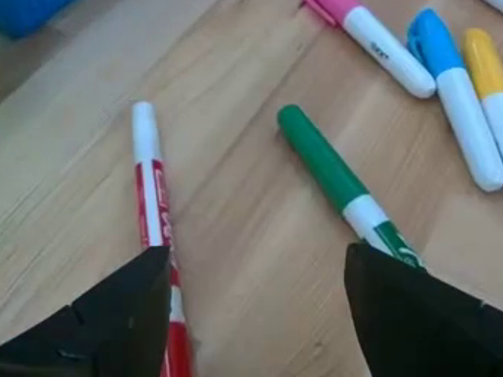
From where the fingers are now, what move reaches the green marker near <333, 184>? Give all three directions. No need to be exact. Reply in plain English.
1 inch to the right, 0 inches up and 2 inches forward from the fingertips.
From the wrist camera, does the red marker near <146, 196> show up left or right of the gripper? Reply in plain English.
Left, judging by the image.
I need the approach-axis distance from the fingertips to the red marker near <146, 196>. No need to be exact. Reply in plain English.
2 inches in the pointing direction.
